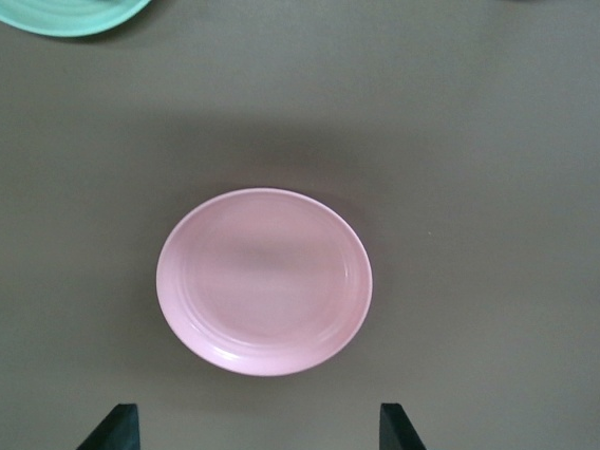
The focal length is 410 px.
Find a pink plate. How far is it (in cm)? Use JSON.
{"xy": [265, 277], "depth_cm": 39.9}
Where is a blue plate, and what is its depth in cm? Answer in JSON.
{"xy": [56, 18], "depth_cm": 28.9}
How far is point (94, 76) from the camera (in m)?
0.318
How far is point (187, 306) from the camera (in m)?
0.403
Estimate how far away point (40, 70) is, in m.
0.316
